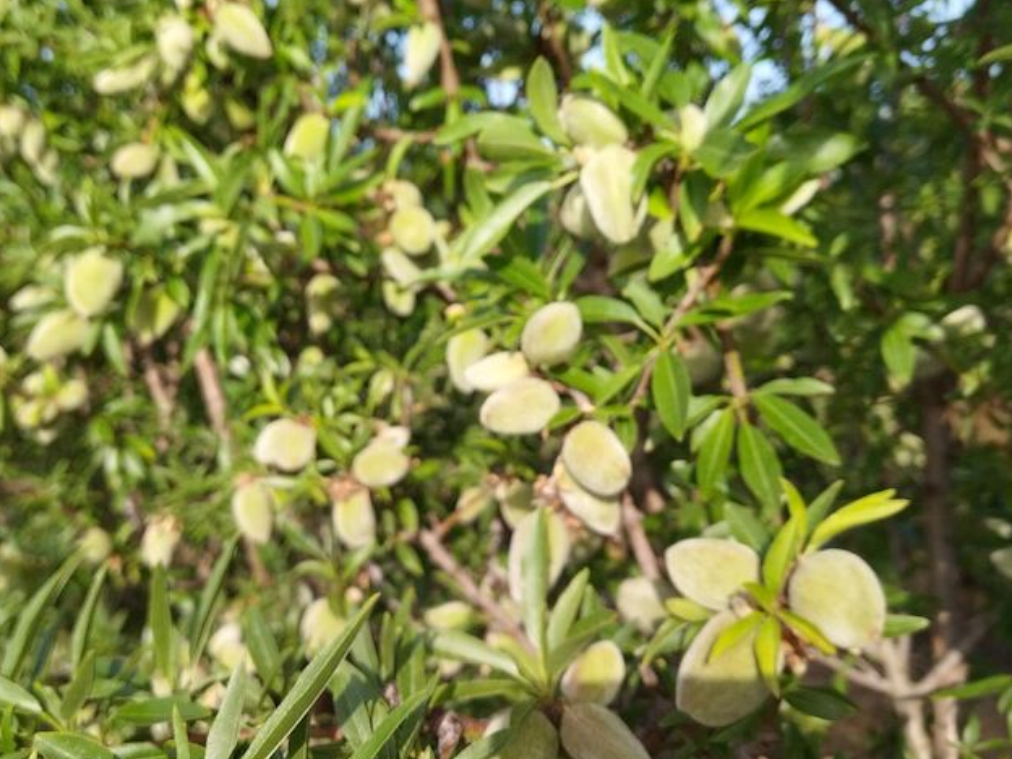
Can you estimate how long the fuzzy almond skin @ [839, 597] is?
I make the fuzzy almond skin @ [839, 597] about 3.5 centimetres.
In the real world, how wide is the yellow-green almond @ [719, 677]?
My estimate is 2.7 centimetres.
Looking at the picture, what's the actual width of the fuzzy almond skin @ [839, 597]?
I'd put it at 2.5 centimetres.
